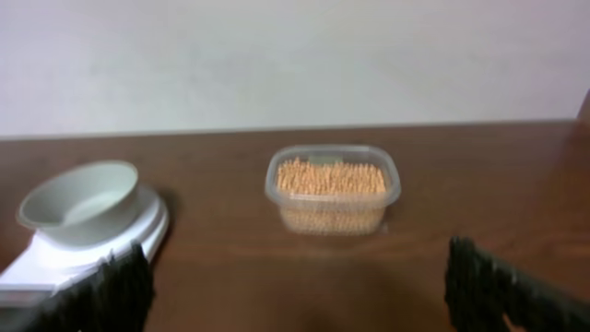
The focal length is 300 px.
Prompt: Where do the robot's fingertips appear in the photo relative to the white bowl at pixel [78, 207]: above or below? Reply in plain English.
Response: The robot's fingertips appear below the white bowl at pixel [78, 207] in the photo.

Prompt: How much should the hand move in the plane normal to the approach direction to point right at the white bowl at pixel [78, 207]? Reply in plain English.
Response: Shift 27.3 centimeters to the left and 13.6 centimeters down.

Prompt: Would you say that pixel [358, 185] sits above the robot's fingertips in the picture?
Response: Yes.

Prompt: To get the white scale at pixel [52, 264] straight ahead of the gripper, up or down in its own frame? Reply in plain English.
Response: The gripper should go down.

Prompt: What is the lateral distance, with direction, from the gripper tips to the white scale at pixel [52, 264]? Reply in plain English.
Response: About 26.6 centimeters to the left.

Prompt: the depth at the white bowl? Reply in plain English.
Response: Estimated at 37.7 centimeters.

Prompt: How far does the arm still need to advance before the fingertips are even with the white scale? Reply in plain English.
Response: Estimated 17.8 centimeters.

